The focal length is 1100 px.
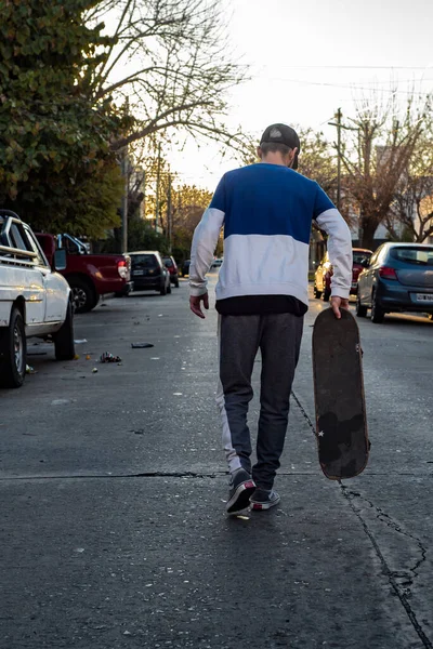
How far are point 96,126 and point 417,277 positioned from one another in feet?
22.4

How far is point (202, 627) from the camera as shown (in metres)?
3.79

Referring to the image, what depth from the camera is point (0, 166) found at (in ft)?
62.3

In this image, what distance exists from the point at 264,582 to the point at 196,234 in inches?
74.9

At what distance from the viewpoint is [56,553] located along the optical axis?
4.80 metres

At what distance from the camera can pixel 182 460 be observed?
6.89 metres

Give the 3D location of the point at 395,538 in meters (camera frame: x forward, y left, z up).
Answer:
(4.95, -0.80, -0.96)

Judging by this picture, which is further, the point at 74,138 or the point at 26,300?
the point at 74,138

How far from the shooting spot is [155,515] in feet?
17.9

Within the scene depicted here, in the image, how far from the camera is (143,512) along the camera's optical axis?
553cm

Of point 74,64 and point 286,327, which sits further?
point 74,64

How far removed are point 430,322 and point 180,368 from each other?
10.6 meters

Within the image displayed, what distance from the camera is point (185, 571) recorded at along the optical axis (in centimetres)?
448

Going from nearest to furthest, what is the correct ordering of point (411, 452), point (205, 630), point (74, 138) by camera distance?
point (205, 630), point (411, 452), point (74, 138)

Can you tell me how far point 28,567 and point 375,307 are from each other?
1712 centimetres

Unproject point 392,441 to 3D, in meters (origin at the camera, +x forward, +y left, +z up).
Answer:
(7.52, -1.20, -0.80)

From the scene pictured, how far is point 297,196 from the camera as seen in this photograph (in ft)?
17.7

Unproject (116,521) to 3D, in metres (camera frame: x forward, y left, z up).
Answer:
(5.34, 0.49, -0.96)

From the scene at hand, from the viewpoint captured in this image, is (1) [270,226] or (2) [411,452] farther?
(2) [411,452]

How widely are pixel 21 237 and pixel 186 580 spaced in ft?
31.0

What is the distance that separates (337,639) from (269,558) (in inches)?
39.0

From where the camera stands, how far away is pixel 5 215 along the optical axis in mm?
13359

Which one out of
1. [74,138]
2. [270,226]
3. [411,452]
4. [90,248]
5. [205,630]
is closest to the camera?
[205,630]
